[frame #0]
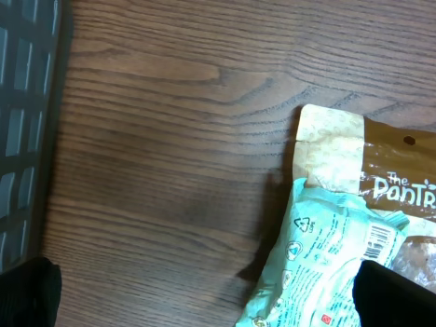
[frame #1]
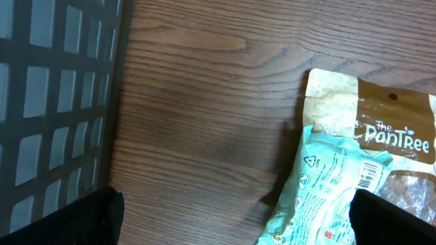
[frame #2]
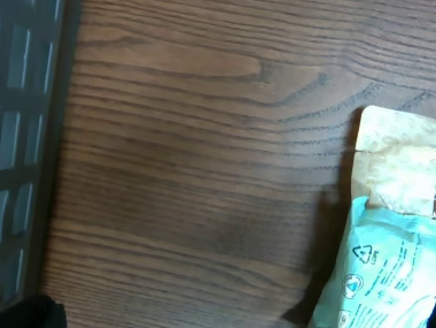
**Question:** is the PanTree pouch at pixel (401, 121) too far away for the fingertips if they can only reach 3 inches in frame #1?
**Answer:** yep

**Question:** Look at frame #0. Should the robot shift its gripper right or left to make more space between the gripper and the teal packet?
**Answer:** left

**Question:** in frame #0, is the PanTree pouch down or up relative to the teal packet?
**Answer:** up

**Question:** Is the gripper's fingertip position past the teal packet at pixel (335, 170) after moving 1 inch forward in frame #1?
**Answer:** nope

